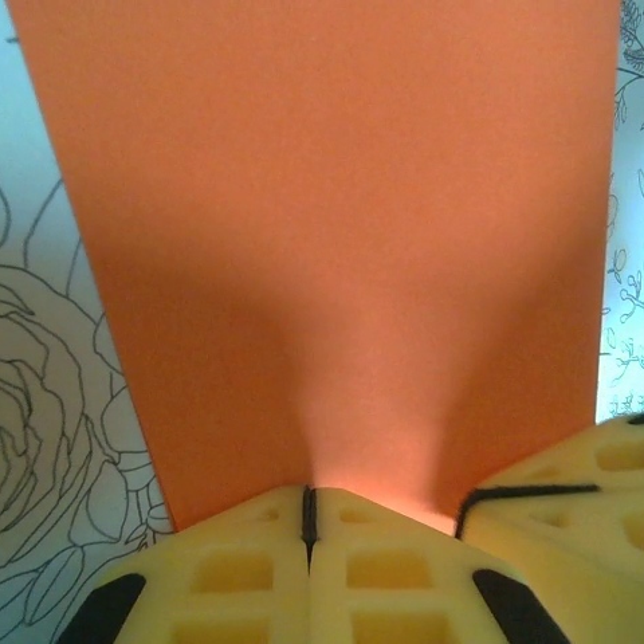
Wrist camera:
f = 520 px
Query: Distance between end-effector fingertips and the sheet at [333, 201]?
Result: 55 mm
